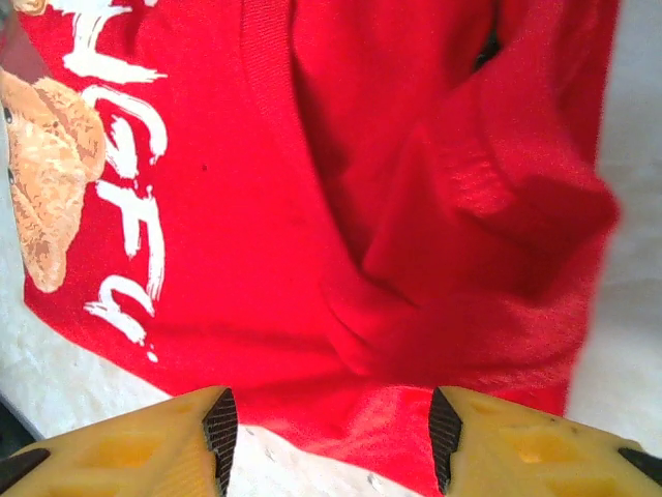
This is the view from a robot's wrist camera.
[INFO] sensor-to-point at (349, 377) distance: 5.6 inches
[INFO] farther target (the point at (202, 299), the point at (282, 401)): the point at (202, 299)
[INFO] camera-to-point at (236, 217) distance: 6.6 inches
[INFO] which farther the point at (295, 479) or the point at (203, 396): the point at (295, 479)
[INFO] camera depth of the point at (29, 474): 2.3 inches
